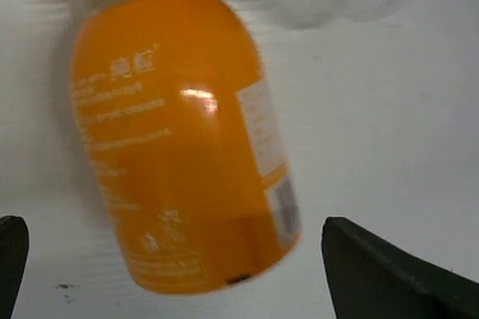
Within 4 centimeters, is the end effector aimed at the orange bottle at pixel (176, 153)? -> Yep
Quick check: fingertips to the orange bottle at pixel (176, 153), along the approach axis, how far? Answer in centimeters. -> Around 1.3 centimeters
